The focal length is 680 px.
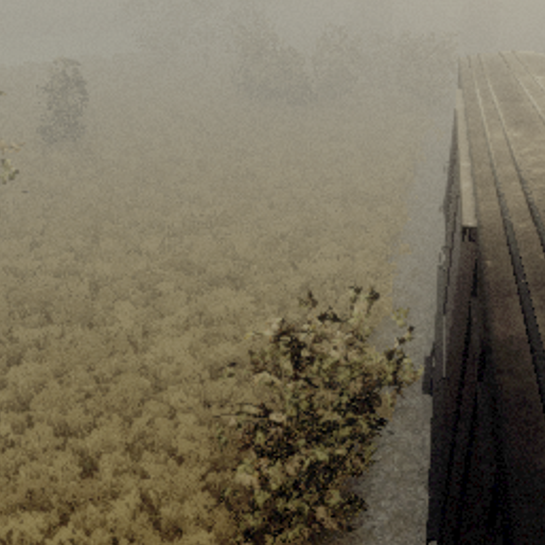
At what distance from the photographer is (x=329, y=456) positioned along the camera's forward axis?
835cm

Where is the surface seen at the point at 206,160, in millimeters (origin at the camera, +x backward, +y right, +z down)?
(-27293, -2472, -4417)

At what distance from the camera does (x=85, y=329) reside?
1424 centimetres

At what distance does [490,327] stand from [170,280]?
44.6 ft

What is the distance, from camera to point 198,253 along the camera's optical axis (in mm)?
18400

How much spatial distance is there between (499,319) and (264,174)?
21790 mm

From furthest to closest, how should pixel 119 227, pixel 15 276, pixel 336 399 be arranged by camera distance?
pixel 119 227
pixel 15 276
pixel 336 399

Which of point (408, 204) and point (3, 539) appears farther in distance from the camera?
point (408, 204)

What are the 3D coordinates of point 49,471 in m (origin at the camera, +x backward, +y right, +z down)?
(-10.40, -3.22, 2.94)

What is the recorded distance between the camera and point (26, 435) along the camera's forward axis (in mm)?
11754

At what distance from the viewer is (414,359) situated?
1301 centimetres

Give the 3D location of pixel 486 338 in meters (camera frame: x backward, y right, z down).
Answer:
(-3.97, 1.30, 0.40)

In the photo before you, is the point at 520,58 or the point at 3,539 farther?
the point at 520,58

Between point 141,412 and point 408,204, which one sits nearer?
point 141,412

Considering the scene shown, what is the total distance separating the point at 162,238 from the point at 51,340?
20.3ft

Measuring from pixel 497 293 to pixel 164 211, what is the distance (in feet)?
58.0

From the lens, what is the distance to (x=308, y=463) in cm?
814

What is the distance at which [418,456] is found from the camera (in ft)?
34.0

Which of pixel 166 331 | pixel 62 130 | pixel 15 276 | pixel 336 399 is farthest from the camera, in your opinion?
pixel 62 130
